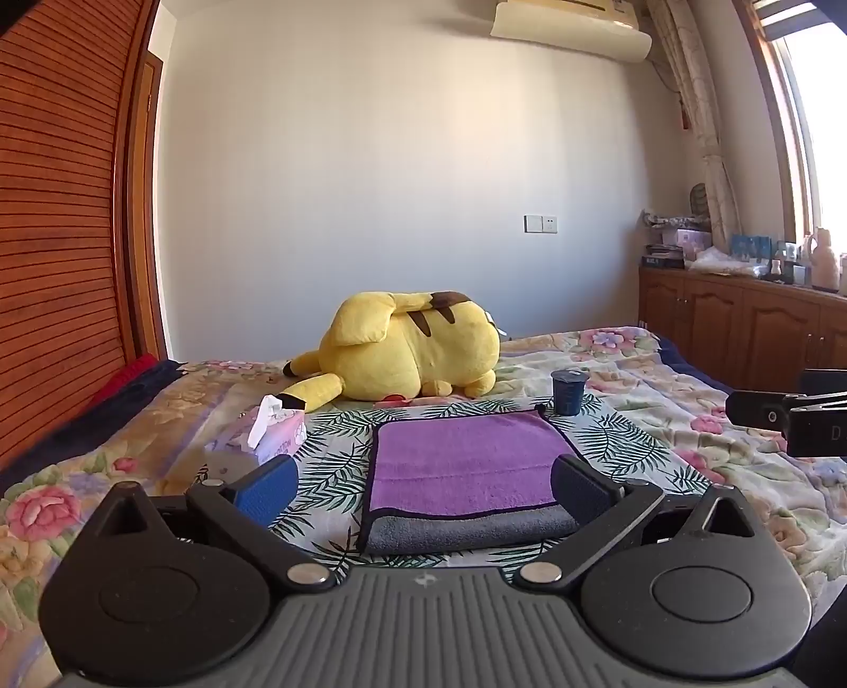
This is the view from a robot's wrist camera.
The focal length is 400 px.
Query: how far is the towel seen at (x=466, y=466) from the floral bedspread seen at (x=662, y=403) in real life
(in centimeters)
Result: roughly 49.0 centimeters
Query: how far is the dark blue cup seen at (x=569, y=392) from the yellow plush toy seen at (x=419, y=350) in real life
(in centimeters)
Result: roughly 32.3 centimeters
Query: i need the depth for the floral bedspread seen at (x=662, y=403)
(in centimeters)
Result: roughly 71.6 centimeters
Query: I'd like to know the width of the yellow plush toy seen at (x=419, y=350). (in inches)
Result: roughly 8.8 inches
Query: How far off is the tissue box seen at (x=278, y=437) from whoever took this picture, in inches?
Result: roughly 19.7 inches
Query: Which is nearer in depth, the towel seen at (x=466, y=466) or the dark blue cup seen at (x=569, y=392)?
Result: the towel
